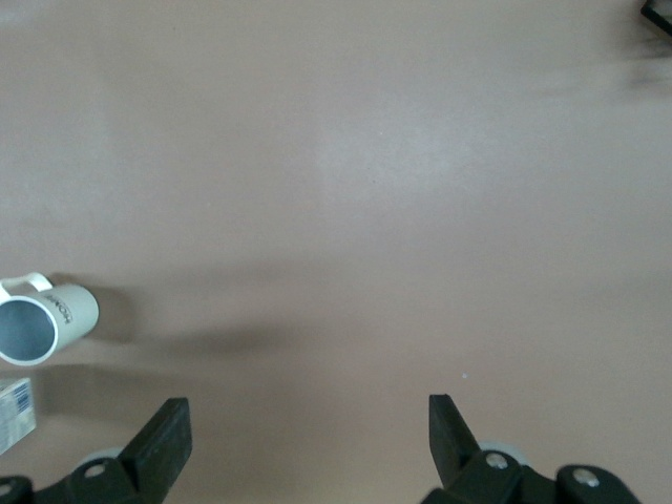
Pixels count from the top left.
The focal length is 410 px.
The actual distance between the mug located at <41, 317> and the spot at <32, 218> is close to 5.9 inches.
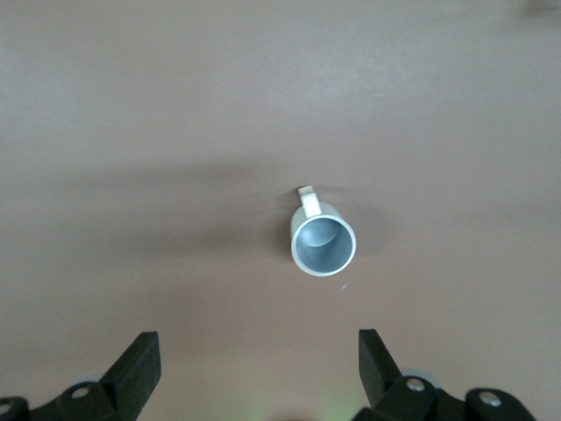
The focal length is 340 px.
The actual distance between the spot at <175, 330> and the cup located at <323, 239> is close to 11.5 inches.
